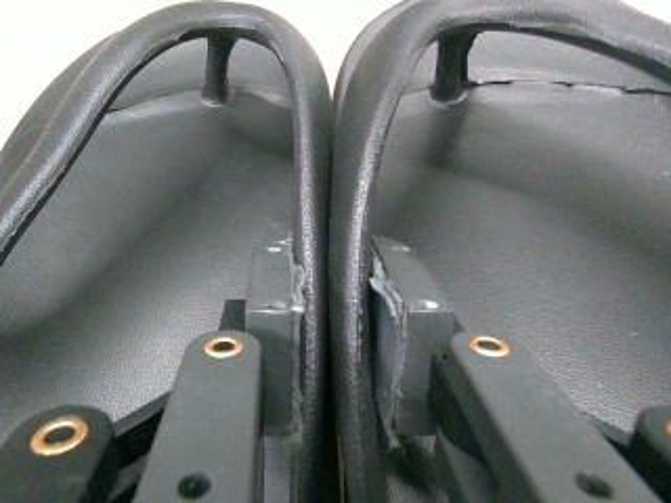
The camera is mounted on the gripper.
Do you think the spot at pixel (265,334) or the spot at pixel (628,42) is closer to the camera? the spot at pixel (265,334)
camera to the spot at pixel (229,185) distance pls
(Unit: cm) around 17.6 cm
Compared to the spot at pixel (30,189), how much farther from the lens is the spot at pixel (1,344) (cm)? around 2.8 cm
